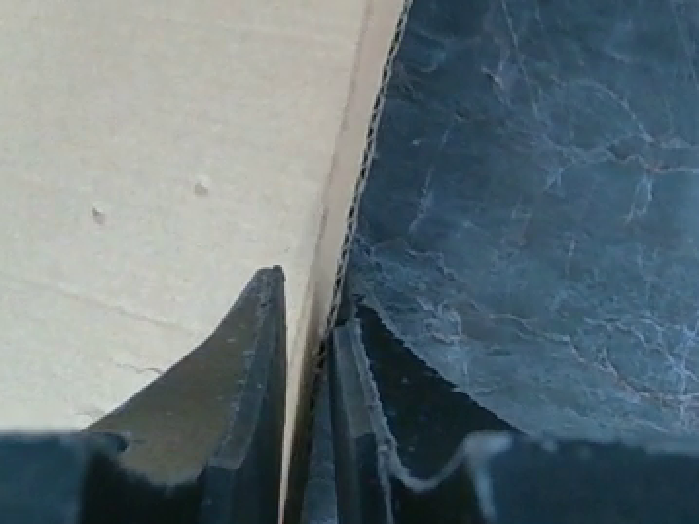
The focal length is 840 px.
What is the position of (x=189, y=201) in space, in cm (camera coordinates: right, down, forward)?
(-3.4, -1.3, 17.6)

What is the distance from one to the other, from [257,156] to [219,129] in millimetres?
11

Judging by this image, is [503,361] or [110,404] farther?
[503,361]

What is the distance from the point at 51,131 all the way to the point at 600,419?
0.150 meters

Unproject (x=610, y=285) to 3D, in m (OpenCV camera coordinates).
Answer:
(0.064, 0.005, 0.212)

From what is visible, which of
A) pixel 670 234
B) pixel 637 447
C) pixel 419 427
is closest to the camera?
pixel 637 447

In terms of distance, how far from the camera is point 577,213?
21.3 centimetres

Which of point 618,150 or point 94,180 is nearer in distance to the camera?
point 94,180

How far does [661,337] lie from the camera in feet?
0.688

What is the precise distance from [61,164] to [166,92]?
3.1 cm

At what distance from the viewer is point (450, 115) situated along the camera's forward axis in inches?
8.73

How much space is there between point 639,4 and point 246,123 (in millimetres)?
104

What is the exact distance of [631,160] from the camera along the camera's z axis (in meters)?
0.208

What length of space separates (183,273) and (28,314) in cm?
4.3

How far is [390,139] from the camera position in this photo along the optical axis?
228 mm

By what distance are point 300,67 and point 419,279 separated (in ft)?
0.262

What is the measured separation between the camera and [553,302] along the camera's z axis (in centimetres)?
21.7

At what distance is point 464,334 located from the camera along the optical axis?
22.5 centimetres

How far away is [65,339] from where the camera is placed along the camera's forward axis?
18.8 centimetres

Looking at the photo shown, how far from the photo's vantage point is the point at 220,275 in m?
0.174

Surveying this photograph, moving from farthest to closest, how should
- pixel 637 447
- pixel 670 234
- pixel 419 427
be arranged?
pixel 670 234 > pixel 419 427 > pixel 637 447

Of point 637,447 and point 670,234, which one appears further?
point 670,234

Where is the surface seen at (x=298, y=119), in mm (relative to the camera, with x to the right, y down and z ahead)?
(-10, -29, 168)
